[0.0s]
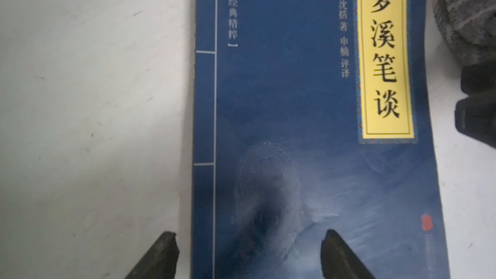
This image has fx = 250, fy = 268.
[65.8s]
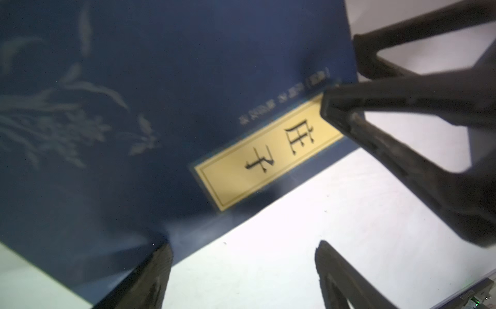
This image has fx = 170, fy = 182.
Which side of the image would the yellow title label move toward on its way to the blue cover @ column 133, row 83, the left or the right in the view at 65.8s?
left
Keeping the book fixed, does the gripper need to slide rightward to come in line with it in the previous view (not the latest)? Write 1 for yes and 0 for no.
1
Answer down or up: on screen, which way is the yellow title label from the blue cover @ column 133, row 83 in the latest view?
down
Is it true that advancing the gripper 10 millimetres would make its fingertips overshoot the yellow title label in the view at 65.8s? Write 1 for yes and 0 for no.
0
